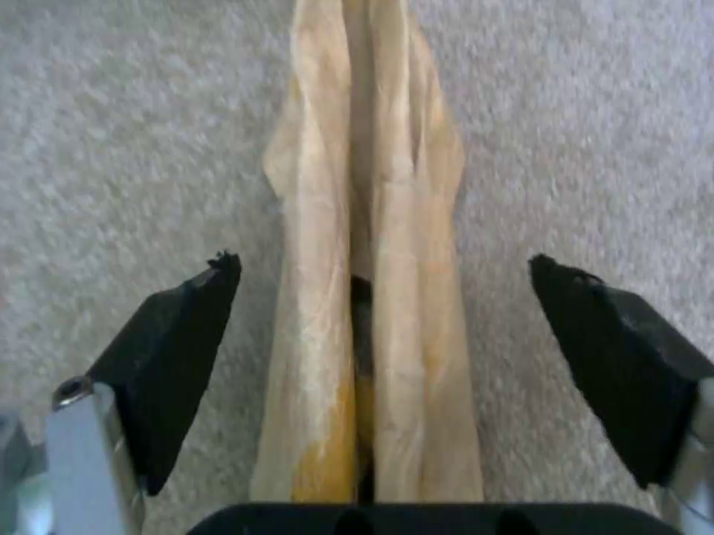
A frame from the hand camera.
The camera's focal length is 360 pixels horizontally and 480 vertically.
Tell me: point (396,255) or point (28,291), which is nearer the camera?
point (396,255)

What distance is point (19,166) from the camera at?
about 14.6 centimetres

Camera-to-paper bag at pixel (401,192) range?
about 9.8 centimetres

